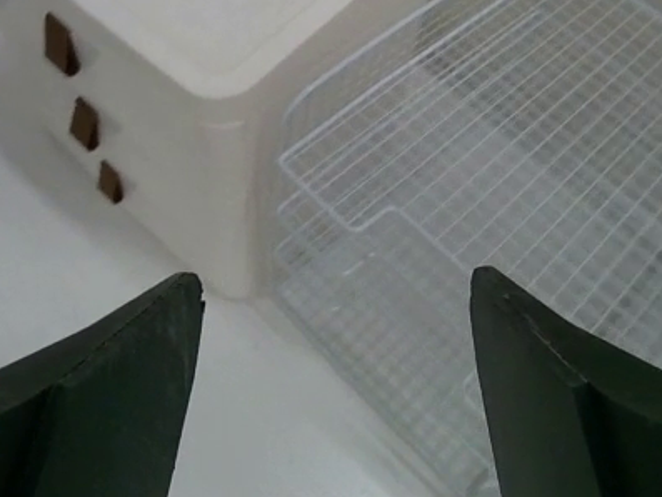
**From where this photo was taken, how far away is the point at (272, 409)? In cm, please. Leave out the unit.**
50.4

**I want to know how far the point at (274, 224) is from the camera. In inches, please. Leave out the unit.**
17.3

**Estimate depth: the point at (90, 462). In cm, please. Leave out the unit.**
9.1

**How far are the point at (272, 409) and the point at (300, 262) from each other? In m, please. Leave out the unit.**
0.118

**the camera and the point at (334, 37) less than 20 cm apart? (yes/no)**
No.

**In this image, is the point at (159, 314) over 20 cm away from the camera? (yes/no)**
No.

